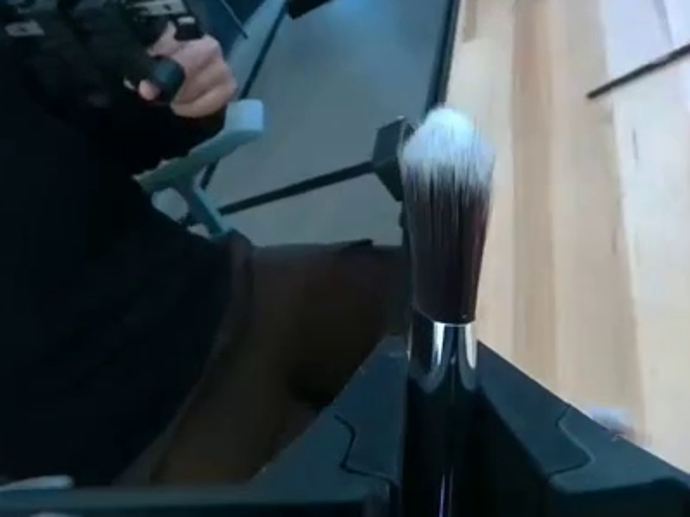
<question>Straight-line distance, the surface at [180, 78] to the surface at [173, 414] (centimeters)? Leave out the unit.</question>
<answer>37.7</answer>
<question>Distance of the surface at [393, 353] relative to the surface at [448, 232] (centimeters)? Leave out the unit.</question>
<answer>2.8</answer>
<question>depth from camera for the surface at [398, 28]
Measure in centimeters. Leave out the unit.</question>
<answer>63.9</answer>
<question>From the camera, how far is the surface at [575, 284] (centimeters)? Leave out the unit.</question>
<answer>33.0</answer>
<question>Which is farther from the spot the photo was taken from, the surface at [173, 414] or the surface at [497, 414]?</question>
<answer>surface at [173, 414]</answer>
